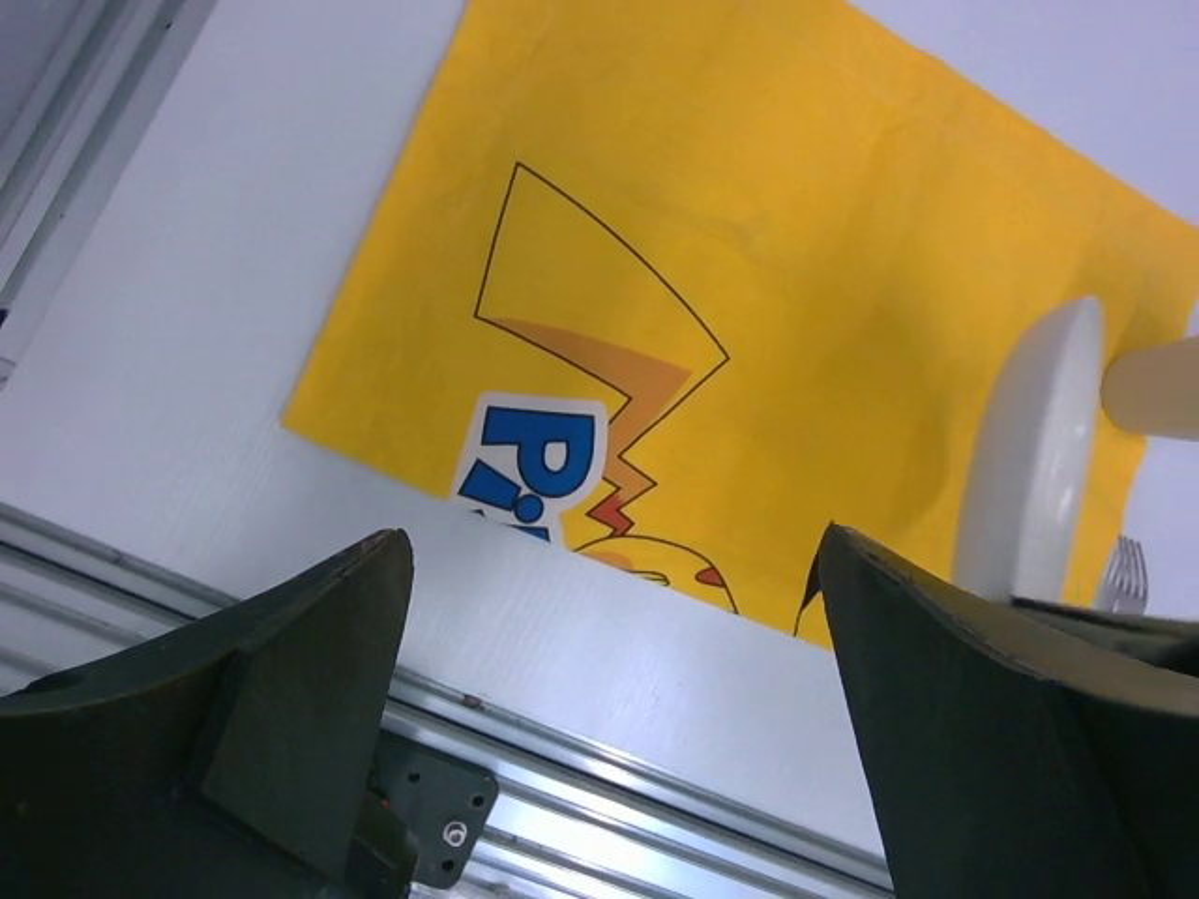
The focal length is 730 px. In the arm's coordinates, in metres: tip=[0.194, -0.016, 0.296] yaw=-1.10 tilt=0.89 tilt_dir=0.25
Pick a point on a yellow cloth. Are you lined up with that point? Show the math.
Yellow cloth: pixel (755, 233)
Where the gripper would land if lowered vertically: (492, 481)
Error right in the image ≈ 0.163 m
Error up in the image ≈ 0.152 m
Image right, in the arm's axes = (cos(yaw), sin(yaw)) = (cos(-1.10), sin(-1.10)) = (0.454, -0.891)
Image up, in the arm's axes = (-sin(yaw), cos(yaw)) = (0.891, 0.454)
Move = error right * image right + error up * image up = 0.163 * (0.454, -0.891) + 0.152 * (0.891, 0.454) = (0.209, -0.076) m
Goal = tip + move = (0.194, -0.016) + (0.209, -0.076) = (0.403, -0.092) m
Distance to move = sqrt(0.209^2 + (-0.076)^2) = 0.222 m
Lined up (within 0.02 m)? 0.222 >= 0.02, so no
